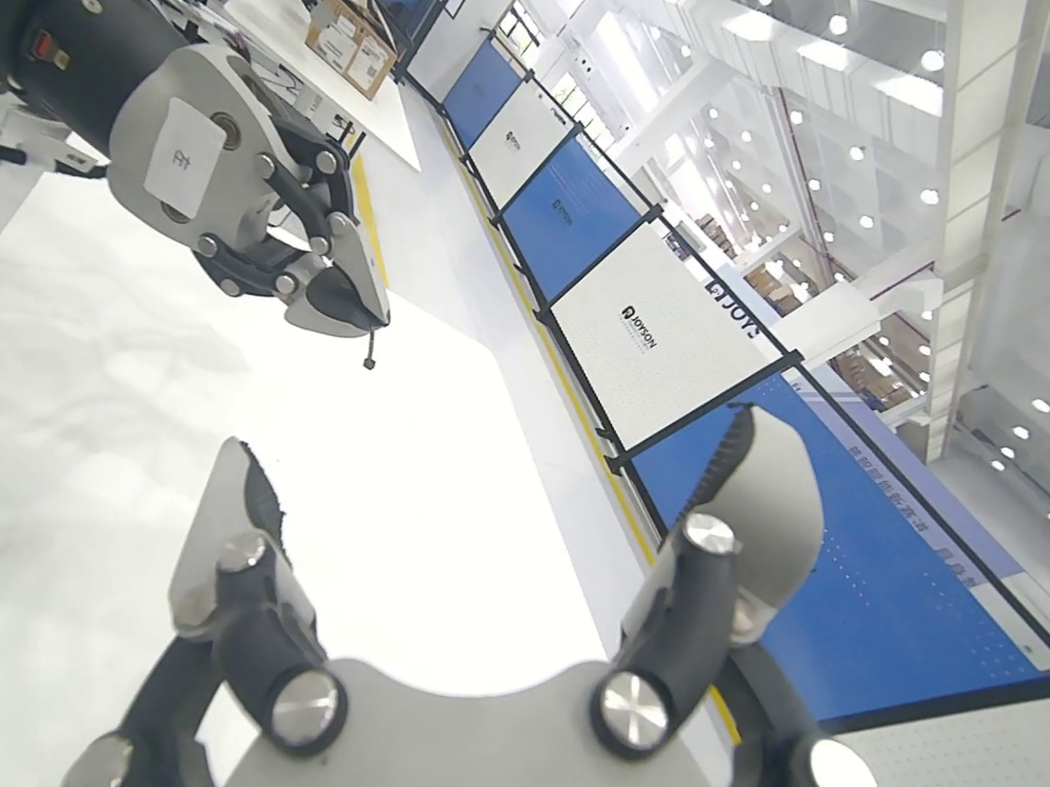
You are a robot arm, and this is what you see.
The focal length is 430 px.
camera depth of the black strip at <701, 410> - 1.923 m
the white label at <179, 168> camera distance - 0.163 m
